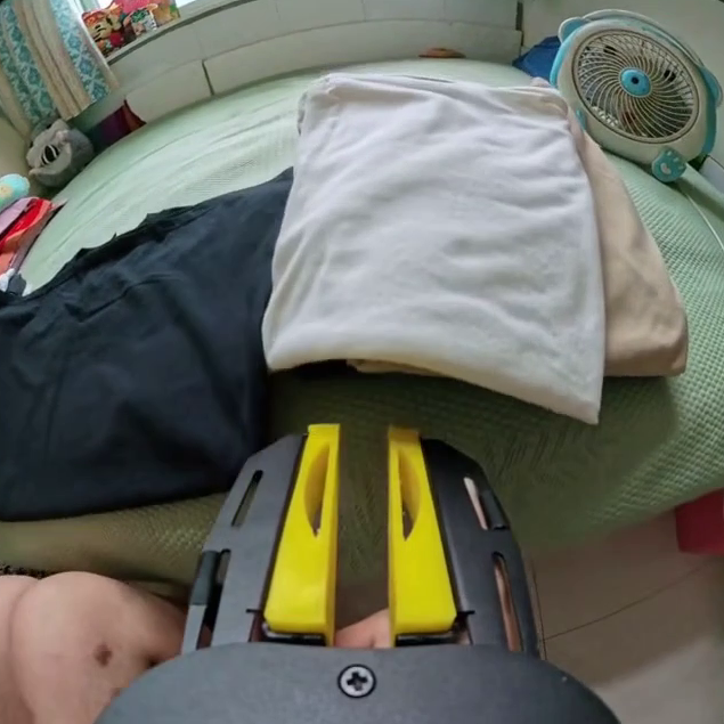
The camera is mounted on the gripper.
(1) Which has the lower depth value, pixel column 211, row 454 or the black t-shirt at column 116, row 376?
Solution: pixel column 211, row 454
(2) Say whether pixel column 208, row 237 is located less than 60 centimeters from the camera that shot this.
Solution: yes
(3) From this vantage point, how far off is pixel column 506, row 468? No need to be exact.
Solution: 22 centimeters
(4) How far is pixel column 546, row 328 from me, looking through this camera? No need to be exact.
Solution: 17 centimeters
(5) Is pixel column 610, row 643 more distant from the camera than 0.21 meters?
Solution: yes
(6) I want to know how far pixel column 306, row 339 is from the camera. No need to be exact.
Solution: 18 centimeters
